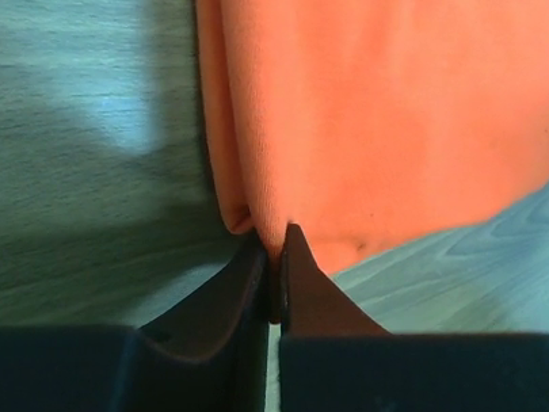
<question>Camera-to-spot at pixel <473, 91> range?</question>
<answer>20.0 centimeters</answer>
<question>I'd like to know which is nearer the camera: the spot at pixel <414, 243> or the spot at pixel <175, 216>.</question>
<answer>the spot at pixel <175, 216></answer>
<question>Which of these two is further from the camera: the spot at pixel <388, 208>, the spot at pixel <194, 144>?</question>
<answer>the spot at pixel <388, 208></answer>
